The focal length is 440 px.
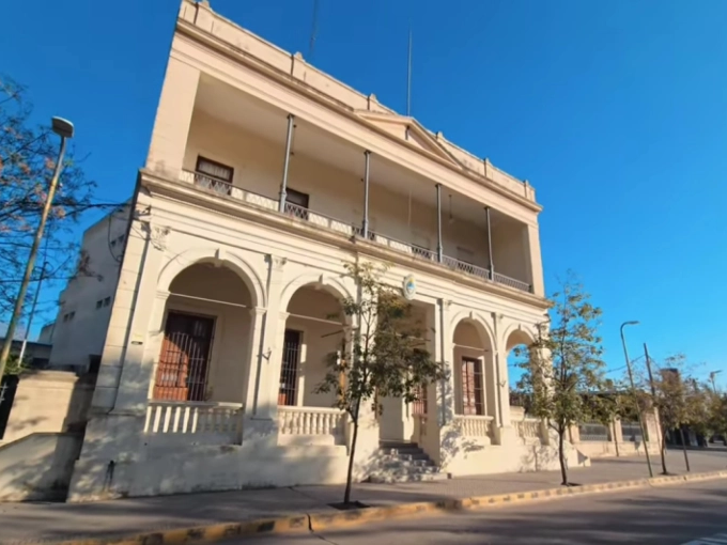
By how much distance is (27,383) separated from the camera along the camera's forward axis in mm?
8918

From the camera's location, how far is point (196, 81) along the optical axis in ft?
37.3

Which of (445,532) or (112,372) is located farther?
(112,372)

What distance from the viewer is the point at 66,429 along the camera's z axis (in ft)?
29.9

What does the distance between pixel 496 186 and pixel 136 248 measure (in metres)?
13.6

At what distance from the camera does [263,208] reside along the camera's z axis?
1115cm

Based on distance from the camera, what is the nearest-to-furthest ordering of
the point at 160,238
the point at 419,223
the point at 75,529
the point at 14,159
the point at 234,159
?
the point at 75,529
the point at 14,159
the point at 160,238
the point at 234,159
the point at 419,223

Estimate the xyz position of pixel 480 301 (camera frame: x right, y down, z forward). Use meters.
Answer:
(4.25, 1.06, 15.76)

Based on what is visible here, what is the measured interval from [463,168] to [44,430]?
1483 cm

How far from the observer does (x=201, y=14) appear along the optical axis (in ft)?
38.9

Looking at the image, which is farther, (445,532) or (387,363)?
(387,363)

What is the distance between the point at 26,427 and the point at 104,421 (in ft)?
5.52

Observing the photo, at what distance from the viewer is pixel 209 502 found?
7.99 metres

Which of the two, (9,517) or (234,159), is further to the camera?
(234,159)

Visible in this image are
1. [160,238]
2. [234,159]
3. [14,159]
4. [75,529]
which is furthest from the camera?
[234,159]

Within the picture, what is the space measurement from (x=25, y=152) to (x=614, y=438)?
90.8 feet

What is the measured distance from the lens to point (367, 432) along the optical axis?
1149 centimetres

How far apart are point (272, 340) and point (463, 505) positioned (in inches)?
219

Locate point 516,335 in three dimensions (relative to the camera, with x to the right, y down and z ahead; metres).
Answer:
(6.28, 2.55, 17.74)

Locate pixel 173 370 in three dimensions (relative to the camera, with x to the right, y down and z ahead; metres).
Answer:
(-4.93, 2.54, 11.60)

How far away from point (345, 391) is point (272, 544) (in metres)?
3.31

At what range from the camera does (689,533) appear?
261 inches

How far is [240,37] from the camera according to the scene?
41.2 feet
